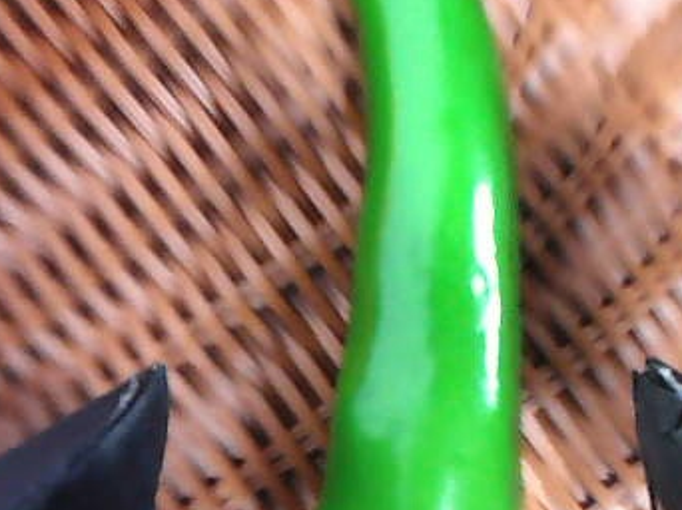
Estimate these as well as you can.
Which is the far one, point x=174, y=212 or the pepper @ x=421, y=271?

Point x=174, y=212, by depth.

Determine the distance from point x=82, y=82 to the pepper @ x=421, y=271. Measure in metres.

Around 0.072 m.

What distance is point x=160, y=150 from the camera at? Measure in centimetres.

Somewhere near 16.1 cm.

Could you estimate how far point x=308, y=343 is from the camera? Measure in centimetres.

Maybe 15.9 cm.

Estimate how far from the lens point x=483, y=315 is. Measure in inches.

It's about 5.1 in away.

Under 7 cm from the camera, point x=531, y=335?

No.

